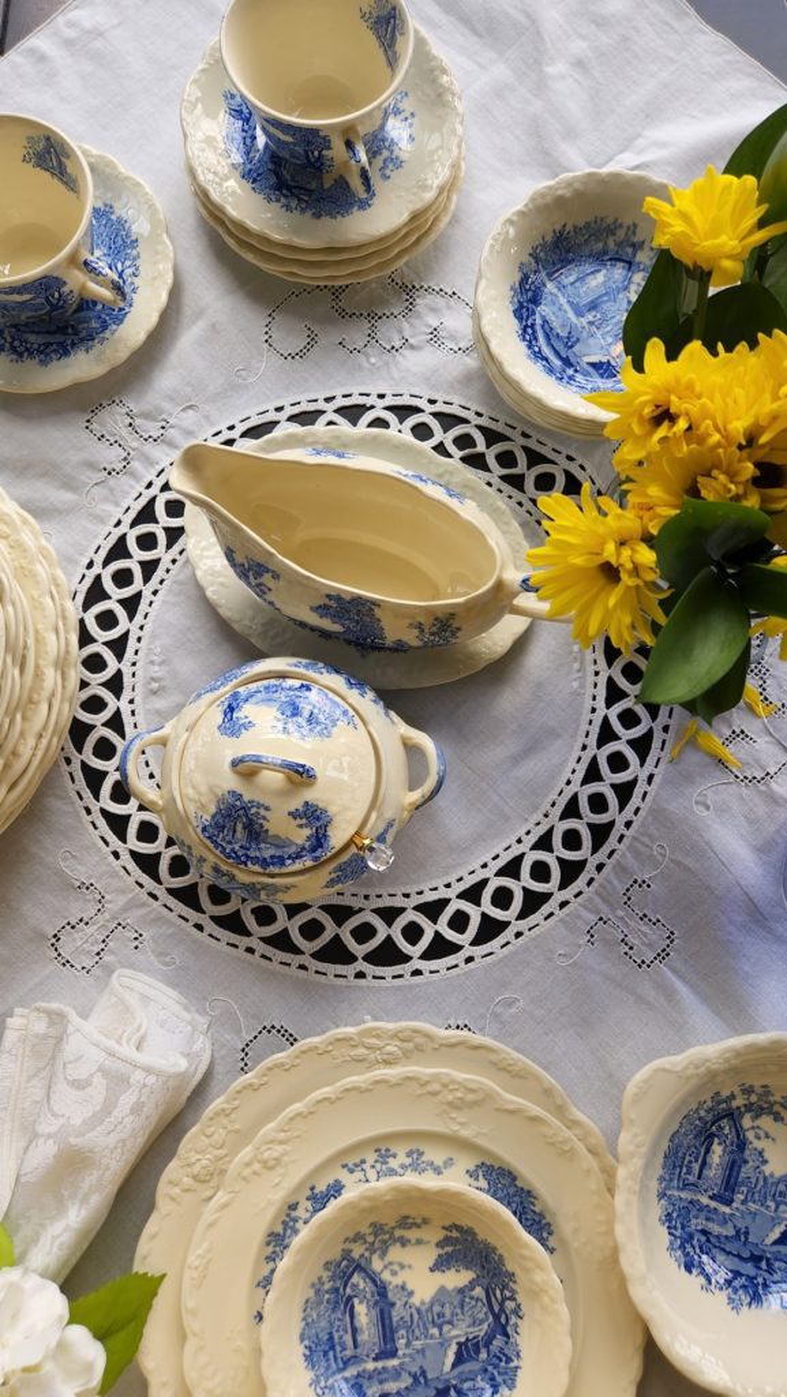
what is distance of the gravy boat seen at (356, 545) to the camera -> Somewhere near 99.6 centimeters.
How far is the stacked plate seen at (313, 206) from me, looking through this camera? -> It's 103.8 centimeters away.
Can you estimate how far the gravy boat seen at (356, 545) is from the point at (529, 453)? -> It comes to 11.6 centimeters.
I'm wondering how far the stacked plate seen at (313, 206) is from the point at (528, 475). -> My estimate is 19.0 centimeters.
